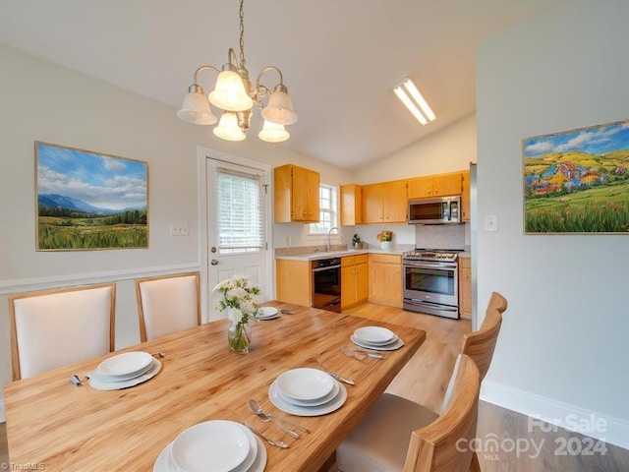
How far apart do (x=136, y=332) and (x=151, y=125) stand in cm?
191

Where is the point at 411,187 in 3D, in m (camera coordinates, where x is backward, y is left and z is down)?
(-4.36, -1.64, -0.82)

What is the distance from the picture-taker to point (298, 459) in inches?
23.5

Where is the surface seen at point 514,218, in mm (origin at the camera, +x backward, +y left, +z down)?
(-1946, -1515, -130)

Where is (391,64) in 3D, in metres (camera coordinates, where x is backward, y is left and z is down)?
(-2.49, -0.75, -1.66)

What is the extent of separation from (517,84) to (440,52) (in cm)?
82

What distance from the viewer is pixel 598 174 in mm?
1685

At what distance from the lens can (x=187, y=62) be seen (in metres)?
2.08

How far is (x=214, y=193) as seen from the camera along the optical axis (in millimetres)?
2930

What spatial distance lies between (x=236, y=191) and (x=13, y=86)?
186 centimetres

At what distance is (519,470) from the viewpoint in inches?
54.9

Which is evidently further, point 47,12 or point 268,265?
point 268,265

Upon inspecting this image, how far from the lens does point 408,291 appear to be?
4062 millimetres

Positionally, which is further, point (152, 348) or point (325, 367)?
point (152, 348)

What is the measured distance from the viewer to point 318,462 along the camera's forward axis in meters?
0.64

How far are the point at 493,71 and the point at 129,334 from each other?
3.77m

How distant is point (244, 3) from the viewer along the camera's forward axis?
171 centimetres

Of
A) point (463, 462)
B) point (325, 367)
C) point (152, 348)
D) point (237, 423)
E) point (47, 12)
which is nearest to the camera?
point (463, 462)

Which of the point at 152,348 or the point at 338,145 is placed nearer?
the point at 152,348

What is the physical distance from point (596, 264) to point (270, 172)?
10.8ft

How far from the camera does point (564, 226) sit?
1.76 m

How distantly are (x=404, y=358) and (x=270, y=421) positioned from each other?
648 millimetres

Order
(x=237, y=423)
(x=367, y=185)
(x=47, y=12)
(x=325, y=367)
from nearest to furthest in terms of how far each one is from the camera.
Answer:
(x=237, y=423) < (x=325, y=367) < (x=47, y=12) < (x=367, y=185)
